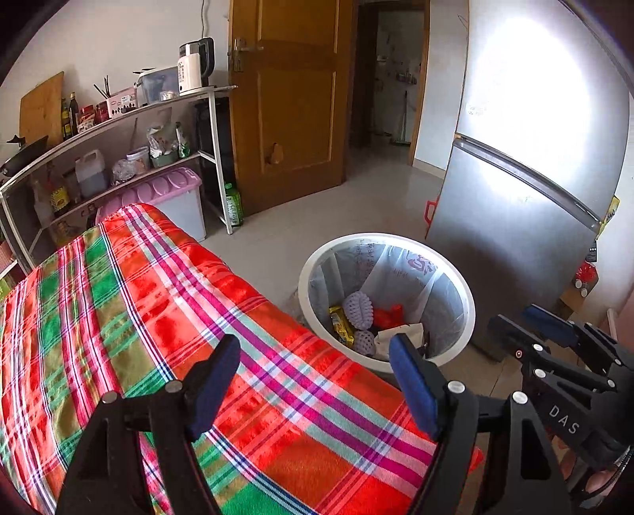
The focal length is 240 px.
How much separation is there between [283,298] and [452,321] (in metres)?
0.685

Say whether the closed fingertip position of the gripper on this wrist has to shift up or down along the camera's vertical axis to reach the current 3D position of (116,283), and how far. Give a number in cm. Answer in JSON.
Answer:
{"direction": "up", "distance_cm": 2.2}

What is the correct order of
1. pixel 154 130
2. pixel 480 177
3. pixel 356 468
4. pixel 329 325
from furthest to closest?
pixel 154 130
pixel 480 177
pixel 329 325
pixel 356 468

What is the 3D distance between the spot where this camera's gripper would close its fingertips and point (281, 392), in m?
0.064

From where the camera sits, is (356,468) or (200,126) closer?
(356,468)

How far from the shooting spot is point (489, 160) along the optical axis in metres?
0.453

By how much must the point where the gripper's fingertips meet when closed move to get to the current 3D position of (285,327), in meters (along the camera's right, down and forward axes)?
(-0.024, 0.012, 0.074)

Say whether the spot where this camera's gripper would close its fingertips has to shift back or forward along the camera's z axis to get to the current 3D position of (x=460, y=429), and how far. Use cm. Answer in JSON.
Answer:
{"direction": "back", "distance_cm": 8.1}

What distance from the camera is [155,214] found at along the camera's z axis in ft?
1.138

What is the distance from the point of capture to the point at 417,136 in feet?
6.699

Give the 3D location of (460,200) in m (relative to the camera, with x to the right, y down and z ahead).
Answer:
(0.412, -0.204, 0.576)

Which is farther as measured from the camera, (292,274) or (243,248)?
(243,248)

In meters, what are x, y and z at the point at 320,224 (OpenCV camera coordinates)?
(0.035, -0.255, 1.284)

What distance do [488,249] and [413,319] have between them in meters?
0.380

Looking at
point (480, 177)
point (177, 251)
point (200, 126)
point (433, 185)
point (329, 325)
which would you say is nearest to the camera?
point (177, 251)

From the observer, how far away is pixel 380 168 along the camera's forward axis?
6.832 ft

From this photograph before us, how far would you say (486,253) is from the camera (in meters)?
0.572

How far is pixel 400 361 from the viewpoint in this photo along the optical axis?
97 millimetres

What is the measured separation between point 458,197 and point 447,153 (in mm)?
1855

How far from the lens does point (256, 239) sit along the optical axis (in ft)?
3.833

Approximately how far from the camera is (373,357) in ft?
1.185

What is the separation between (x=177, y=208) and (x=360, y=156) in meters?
2.009

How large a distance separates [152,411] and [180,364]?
0.434 ft

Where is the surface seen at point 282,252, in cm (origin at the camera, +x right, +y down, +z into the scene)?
(-14.3, -9.1, 110.4)

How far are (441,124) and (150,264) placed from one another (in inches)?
99.07

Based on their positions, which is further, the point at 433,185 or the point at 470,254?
the point at 433,185

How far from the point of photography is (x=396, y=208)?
4.881 ft
